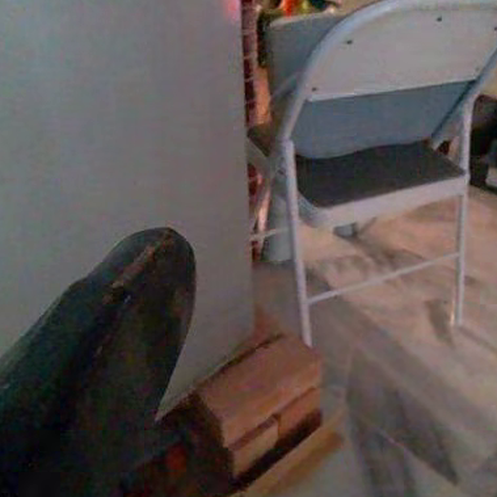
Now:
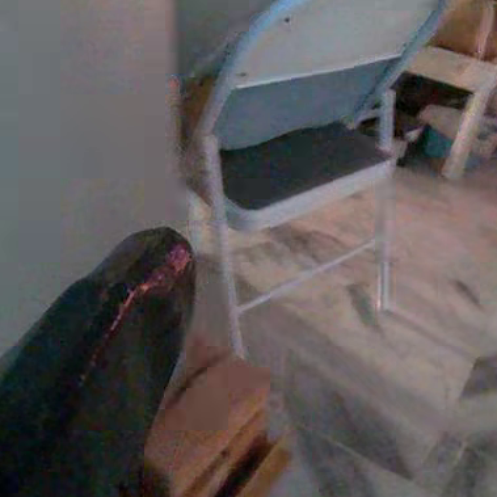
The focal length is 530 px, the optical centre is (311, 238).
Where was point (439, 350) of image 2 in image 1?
out of view
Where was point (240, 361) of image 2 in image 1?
[305, 346]
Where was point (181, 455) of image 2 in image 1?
[235, 407]
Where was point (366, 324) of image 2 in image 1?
[439, 338]
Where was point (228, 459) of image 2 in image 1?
[278, 423]
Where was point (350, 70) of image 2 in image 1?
[424, 89]
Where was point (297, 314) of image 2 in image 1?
[372, 320]
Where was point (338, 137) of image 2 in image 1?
[418, 153]
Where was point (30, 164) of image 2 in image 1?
[123, 133]
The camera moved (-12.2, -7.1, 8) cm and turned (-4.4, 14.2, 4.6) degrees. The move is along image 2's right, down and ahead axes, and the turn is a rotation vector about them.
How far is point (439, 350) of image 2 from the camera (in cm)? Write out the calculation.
In image 1: out of view, so can't triangulate
Estimated depth ≈ 112.6 cm
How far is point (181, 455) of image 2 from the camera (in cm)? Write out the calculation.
In image 1: (235, 407)
Lens distortion: small
Corrected for the turn = (235, 407) rotated by (4.4, -14.2, -4.6) degrees = (110, 384)
Disparity in x = 110 - 181 = -71 px
Pixels from centre = 110 - 311 = -201 px
Depth = (focal length × move right - pixels from centre × move ahead) / disparity = (530 × (-12.2) - (-201) × 8) / (-71) = (-6466 - (-1608)) / (-71) = -4858 / (-71) = 68.4 cm
